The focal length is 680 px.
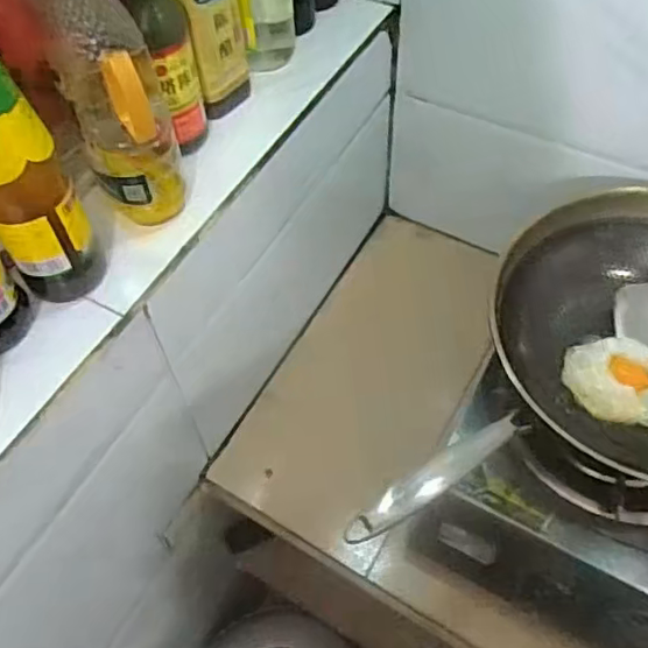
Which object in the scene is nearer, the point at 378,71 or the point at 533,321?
the point at 533,321

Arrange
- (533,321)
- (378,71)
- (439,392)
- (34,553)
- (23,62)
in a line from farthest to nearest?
(439,392), (378,71), (533,321), (34,553), (23,62)

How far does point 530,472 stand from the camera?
0.704 m

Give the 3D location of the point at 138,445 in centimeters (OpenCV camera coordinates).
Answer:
(-18.9, 12.3, 69.0)

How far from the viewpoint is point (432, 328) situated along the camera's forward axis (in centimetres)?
95.5

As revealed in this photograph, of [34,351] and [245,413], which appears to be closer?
[34,351]

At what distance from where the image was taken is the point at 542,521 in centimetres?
69.0

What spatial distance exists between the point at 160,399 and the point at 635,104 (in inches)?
24.49

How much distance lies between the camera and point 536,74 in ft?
2.676

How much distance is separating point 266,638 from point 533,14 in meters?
0.997

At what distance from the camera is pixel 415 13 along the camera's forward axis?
80.5cm

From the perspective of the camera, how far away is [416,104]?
88.9cm

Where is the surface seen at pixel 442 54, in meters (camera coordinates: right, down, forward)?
(0.147, -0.336, 0.836)

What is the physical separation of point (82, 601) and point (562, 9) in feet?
2.660

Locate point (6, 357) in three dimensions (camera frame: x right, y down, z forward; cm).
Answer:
(-25.0, 2.6, 52.8)

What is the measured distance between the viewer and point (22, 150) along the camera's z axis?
43.7 cm

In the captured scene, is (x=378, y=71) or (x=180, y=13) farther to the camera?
(x=378, y=71)

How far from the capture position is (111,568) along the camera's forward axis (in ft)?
2.392

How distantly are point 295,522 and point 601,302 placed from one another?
432 millimetres

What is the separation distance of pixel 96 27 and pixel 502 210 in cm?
64.4

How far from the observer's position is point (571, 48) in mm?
774

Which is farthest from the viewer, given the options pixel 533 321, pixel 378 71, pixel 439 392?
pixel 439 392

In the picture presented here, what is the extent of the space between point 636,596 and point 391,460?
321 millimetres
